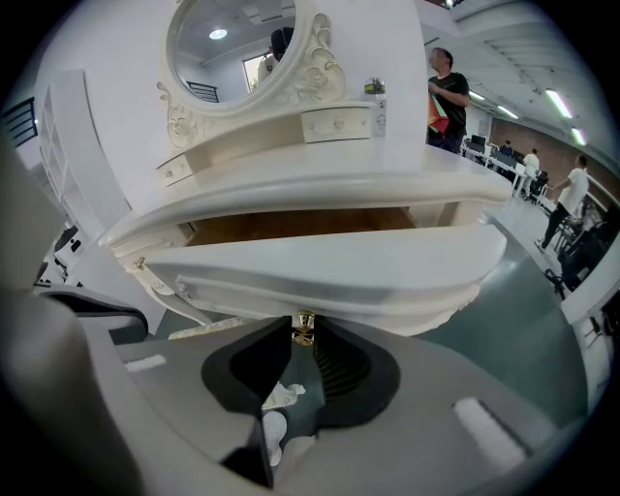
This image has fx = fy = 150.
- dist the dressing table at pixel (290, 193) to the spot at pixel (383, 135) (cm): 45.2
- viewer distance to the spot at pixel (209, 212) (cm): 14.6
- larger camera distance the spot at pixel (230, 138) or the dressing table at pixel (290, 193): spot at pixel (230, 138)
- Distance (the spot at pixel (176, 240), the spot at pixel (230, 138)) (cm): 40.1
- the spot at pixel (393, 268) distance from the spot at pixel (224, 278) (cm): 13.3
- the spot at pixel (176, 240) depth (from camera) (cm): 21.0
